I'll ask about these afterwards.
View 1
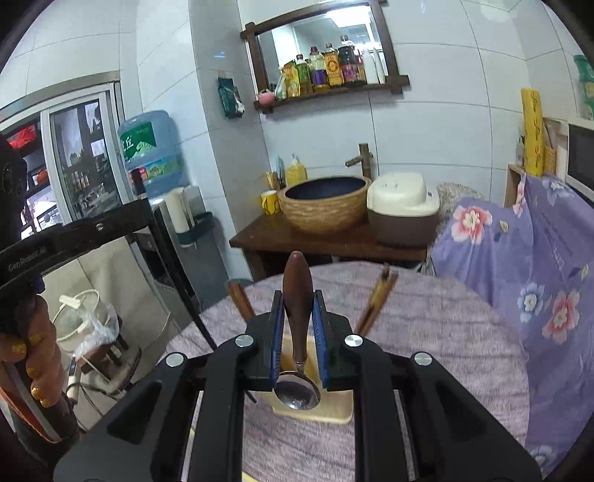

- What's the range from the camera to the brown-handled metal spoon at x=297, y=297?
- 11.2 cm
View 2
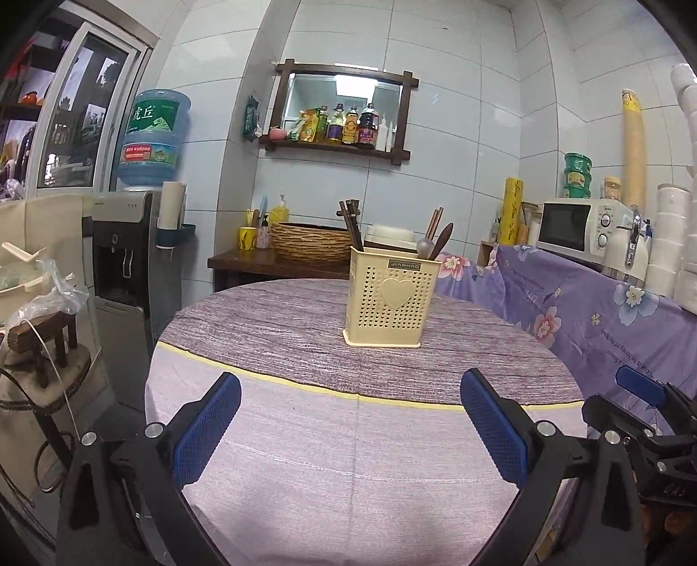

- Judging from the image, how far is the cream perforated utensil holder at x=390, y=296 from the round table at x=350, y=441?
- 24.0 cm
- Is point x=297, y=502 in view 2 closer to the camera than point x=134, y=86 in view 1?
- yes
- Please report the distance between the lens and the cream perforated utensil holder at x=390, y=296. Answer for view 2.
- 42.5 cm
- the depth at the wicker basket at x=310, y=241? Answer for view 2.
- 99.0 cm
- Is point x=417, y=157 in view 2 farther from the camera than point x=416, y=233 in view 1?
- yes
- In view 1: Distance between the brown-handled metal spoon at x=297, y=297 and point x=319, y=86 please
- 102.8 cm
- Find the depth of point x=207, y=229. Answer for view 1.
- 95.7 cm
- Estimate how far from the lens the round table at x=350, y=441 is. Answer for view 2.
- 23.5 cm
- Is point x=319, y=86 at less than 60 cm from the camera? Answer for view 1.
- no
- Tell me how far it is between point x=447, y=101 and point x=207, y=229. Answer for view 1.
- 123.7 cm
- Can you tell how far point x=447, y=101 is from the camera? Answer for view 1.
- 71.3 cm
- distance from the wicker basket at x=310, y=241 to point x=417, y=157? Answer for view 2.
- 79.4 cm
